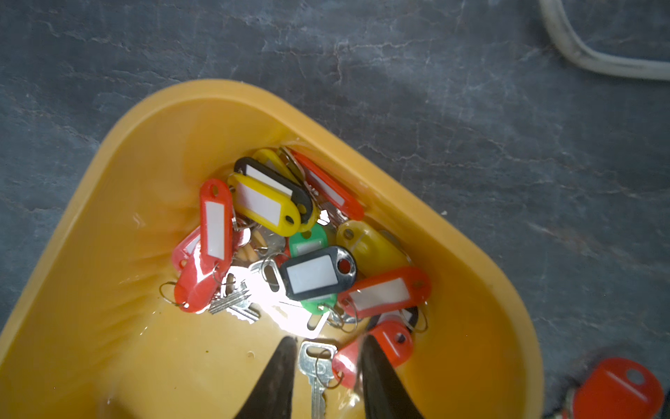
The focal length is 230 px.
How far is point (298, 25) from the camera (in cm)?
13.6
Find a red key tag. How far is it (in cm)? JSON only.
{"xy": [215, 192], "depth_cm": 12.6}
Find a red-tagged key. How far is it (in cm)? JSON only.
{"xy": [396, 290], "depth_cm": 11.8}
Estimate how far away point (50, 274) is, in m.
0.093
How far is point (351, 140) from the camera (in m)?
0.135
